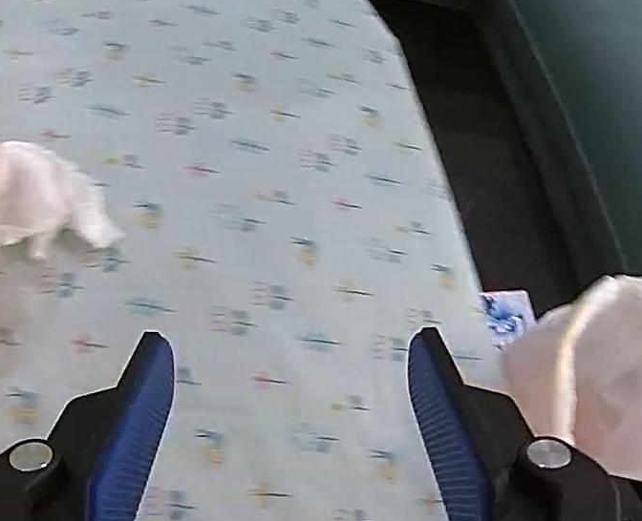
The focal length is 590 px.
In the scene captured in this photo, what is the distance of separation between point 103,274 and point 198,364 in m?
0.07

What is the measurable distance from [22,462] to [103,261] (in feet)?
0.82

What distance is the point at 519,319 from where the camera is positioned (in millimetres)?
704

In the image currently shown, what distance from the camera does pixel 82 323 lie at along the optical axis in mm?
295

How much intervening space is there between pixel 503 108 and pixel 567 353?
0.97m

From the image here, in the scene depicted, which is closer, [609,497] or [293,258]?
[609,497]

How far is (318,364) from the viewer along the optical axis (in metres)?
0.33

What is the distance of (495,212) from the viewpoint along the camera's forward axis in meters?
1.07

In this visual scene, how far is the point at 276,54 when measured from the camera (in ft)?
1.43

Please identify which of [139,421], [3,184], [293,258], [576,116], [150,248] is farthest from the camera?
[576,116]

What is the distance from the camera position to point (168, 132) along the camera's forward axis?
37.0 centimetres

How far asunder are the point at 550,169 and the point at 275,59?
0.60 meters

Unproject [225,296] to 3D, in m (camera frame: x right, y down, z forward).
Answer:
(-0.054, 0.021, 0.333)

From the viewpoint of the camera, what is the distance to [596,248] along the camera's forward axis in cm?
74.0

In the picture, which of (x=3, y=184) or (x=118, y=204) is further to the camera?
(x=118, y=204)

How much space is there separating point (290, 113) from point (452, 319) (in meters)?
0.18

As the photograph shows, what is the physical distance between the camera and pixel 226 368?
0.31m

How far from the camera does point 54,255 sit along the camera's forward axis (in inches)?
12.02

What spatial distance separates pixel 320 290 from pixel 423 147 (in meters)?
0.16

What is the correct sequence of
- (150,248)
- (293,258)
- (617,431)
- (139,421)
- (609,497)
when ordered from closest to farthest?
(609,497) < (139,421) < (150,248) < (293,258) < (617,431)

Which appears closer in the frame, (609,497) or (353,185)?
(609,497)

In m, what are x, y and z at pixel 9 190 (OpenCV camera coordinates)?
(-0.169, -0.035, 0.287)

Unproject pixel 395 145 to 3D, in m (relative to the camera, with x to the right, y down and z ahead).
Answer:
(0.057, -0.086, 0.435)
